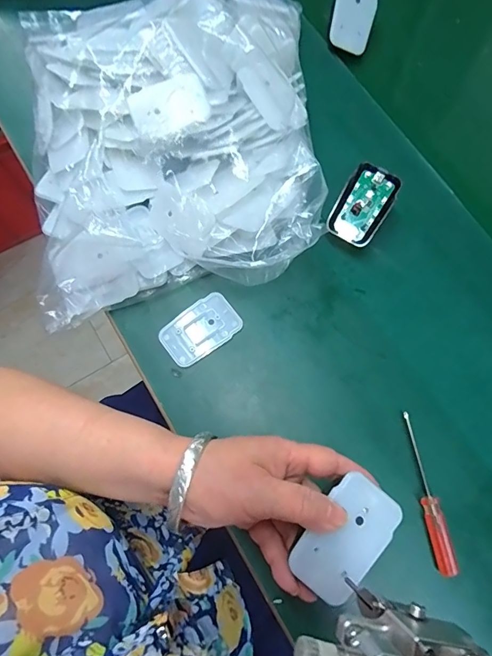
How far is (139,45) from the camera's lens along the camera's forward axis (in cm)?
38.6

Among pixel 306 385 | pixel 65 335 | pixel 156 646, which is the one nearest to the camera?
pixel 156 646

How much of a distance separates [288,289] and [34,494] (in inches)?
10.19

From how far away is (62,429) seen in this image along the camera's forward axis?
26.8 centimetres

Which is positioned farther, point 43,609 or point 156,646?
point 156,646

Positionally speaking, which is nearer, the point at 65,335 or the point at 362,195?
the point at 362,195

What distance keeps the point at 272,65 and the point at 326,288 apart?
21.6 cm

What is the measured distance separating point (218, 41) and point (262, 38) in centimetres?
4.0

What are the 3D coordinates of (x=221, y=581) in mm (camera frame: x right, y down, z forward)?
(-22, 226, 359)

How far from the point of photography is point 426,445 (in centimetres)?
35.2

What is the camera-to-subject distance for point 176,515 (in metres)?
0.242

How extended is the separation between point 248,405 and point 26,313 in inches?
39.14

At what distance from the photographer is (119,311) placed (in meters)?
0.381

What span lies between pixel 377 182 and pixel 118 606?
14.94 inches

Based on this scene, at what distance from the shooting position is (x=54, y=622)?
0.196 m

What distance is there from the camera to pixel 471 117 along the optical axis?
1.075 metres

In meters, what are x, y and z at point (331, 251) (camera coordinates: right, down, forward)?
(0.081, -0.072, 0.399)

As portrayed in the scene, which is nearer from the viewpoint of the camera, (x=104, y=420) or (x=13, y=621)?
(x=13, y=621)

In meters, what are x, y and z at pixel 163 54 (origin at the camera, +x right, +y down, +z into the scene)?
(-0.072, -0.238, 0.376)

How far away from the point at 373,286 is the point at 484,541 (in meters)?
0.230

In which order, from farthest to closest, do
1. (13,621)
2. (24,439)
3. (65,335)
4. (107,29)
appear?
1. (65,335)
2. (107,29)
3. (24,439)
4. (13,621)

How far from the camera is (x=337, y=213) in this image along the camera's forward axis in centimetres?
39.0

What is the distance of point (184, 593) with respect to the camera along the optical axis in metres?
0.320
